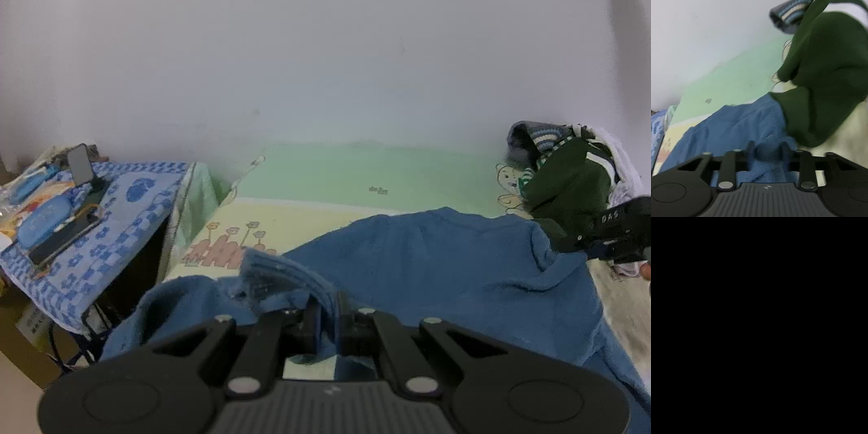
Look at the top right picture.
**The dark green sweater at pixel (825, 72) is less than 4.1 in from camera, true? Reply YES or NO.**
NO

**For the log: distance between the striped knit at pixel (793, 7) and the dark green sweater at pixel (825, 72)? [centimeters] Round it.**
That's roughly 16 cm.

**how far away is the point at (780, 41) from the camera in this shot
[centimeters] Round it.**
Close to 38 cm.

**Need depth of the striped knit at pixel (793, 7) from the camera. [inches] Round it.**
Close to 9 in.

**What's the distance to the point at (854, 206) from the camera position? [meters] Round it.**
About 0.04 m from the camera.

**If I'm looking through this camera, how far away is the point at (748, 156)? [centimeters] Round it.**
Roughly 9 cm.

